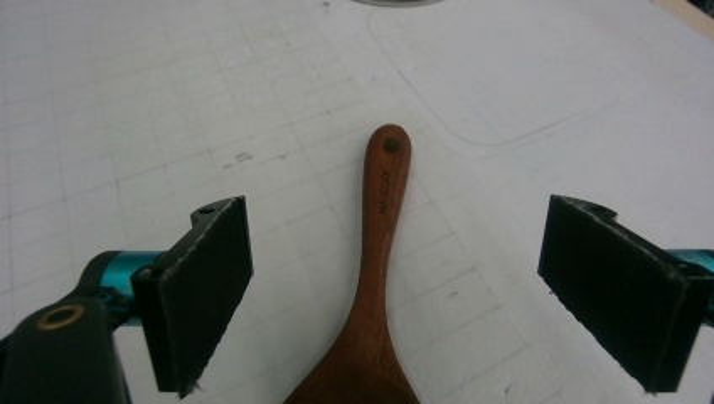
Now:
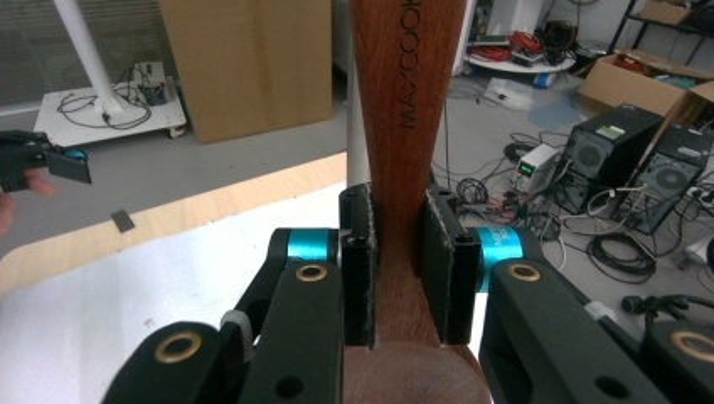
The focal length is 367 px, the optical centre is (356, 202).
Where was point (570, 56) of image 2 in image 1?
out of view
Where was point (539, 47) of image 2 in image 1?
out of view
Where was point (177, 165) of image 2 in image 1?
out of view
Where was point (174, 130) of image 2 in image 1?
out of view
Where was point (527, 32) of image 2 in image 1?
out of view
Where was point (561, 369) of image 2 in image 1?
on the gripper
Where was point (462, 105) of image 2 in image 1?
out of view
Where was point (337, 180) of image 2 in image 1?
out of view
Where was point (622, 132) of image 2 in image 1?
out of view
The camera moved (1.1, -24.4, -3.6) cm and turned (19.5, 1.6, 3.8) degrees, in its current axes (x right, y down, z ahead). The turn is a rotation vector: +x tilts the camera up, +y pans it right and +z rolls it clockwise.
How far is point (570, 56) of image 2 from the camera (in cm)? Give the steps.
Same point in image 1: out of view, so can't triangulate
Estimated depth ≈ 262.0 cm
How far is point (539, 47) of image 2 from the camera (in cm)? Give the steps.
Same point in image 1: out of view, so can't triangulate
Estimated depth ≈ 246.4 cm
